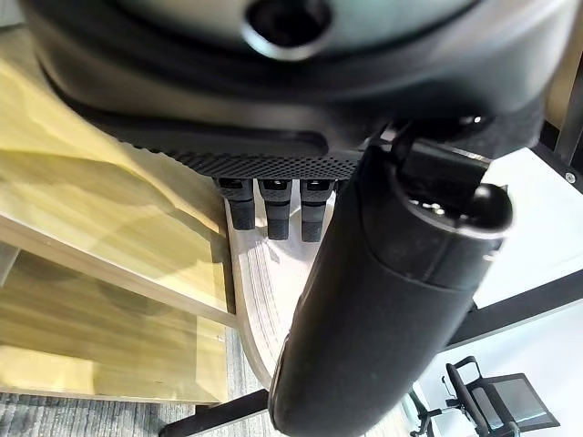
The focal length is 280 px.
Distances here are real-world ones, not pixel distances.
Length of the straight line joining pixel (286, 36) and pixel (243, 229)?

14.7 centimetres

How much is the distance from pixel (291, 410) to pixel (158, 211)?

13.0 centimetres

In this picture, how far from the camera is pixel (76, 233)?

11.4 centimetres

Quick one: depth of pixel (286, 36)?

3.9 centimetres

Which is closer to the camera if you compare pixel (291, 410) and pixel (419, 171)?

Pixel (419, 171)

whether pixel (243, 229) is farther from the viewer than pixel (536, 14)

Yep

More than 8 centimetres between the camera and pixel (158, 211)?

Yep

